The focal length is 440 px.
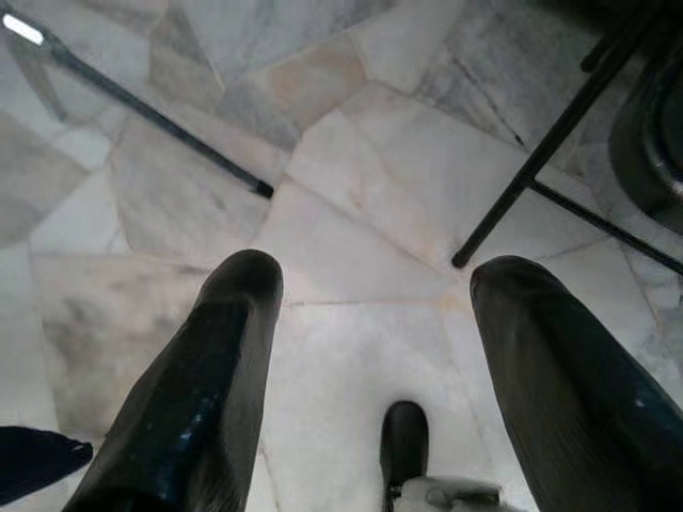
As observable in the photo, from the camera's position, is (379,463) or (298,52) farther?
(298,52)

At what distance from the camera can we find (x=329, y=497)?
64.3 centimetres

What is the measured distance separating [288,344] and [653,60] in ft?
1.868

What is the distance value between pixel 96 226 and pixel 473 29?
775 millimetres

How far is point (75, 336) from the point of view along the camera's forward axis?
72.0cm

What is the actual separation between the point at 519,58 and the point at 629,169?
1.852 ft

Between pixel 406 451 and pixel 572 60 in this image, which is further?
pixel 572 60

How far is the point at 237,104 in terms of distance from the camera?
31.16 inches

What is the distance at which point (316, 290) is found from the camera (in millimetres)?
709

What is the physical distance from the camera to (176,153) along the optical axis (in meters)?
0.775

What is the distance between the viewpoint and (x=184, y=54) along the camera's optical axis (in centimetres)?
82.1

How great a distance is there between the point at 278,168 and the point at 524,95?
46.0 centimetres

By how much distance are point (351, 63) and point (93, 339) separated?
662 millimetres

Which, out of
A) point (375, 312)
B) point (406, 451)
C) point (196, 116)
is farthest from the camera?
point (196, 116)

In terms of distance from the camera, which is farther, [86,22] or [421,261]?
[86,22]

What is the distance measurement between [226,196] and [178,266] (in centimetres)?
14.3

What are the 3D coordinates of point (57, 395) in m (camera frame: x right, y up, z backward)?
(-0.473, -0.228, -0.704)

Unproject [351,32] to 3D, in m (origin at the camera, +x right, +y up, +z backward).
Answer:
(0.010, 0.422, -0.815)

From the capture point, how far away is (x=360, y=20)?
0.820 meters

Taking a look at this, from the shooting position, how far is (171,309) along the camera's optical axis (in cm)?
71.8

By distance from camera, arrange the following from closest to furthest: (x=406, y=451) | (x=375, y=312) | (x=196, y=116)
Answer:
(x=406, y=451)
(x=375, y=312)
(x=196, y=116)

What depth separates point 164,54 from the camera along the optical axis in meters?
0.824

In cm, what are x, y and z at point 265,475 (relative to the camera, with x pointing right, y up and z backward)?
(-12.3, -33.2, -65.3)
